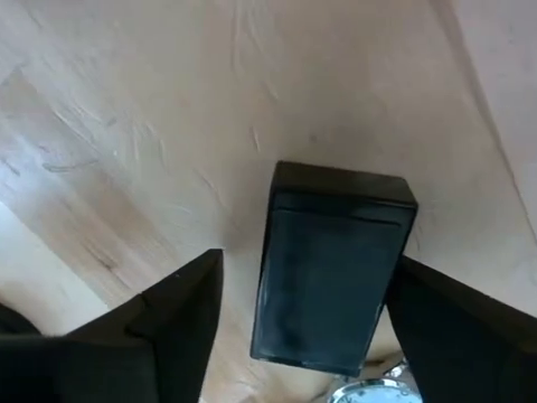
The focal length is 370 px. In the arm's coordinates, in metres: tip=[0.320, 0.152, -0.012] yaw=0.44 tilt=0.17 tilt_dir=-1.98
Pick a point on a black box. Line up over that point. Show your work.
Black box: at (333, 269)
Where the gripper would land: (305, 266)
Gap right in the image ~ 0.007 m
Gap up in the image ~ 0.013 m
Image right, in the arm's axes = (cos(yaw), sin(yaw)) = (cos(0.44), sin(0.44)) = (0.905, 0.426)
Image up, in the arm's axes = (-sin(yaw), cos(yaw)) = (-0.426, 0.905)
Move = gap right * image right + gap up * image up = 0.007 * (0.905, 0.426) + 0.013 * (-0.426, 0.905) = (0.001, 0.015) m
New position = tip + move = (0.320, 0.152) + (0.001, 0.015) = (0.321, 0.167) m
Distance to move = sqrt(0.001**2 + 0.015**2) = 0.015 m
Lined up before the move (within 0.02 m)? 0.015 < 0.02, so yes
